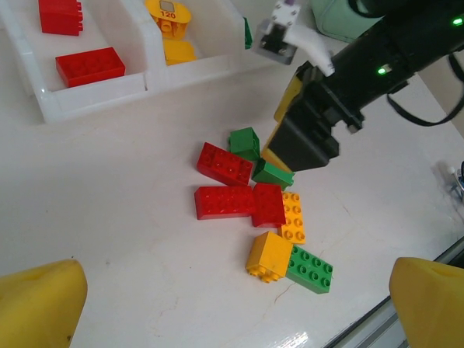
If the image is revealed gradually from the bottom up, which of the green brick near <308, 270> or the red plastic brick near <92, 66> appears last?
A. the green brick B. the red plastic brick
B
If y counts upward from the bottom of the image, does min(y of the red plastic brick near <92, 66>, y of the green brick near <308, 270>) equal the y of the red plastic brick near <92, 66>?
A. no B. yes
A
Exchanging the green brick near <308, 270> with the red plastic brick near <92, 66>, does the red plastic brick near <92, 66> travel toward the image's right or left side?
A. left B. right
B
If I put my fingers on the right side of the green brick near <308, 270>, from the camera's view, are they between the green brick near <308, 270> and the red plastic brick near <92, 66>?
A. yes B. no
B
